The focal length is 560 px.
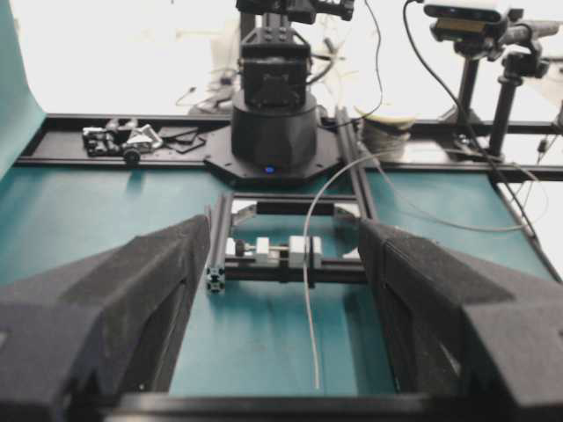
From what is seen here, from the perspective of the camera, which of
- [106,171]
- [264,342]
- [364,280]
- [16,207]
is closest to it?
[264,342]

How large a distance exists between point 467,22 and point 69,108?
0.727 metres

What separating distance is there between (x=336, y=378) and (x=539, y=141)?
2.074 feet

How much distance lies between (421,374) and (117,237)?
574 millimetres

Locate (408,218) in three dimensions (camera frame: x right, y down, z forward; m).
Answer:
(0.173, 0.014, 0.710)

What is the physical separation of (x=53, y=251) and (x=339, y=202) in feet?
1.102

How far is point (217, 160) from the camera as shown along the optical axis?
785mm

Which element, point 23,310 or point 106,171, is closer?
point 23,310

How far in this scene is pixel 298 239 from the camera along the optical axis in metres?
0.561

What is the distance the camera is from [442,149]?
0.846 metres

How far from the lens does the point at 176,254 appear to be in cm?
14.0

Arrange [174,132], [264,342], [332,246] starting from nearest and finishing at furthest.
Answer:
[264,342], [332,246], [174,132]

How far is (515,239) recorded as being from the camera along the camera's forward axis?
2.210ft

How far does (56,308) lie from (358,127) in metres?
0.852

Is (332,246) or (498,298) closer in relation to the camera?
(498,298)

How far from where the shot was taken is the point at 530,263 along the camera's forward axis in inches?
24.92

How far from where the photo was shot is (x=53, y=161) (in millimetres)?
807

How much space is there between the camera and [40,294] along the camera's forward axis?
104mm

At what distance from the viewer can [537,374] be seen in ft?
0.286

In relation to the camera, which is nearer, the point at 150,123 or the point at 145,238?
the point at 145,238

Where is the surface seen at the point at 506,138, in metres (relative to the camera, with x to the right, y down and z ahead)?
(0.388, -0.114, 0.927)

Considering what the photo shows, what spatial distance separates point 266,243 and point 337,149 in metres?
0.307

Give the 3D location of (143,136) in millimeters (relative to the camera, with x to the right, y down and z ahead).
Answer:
(-201, -110, 873)
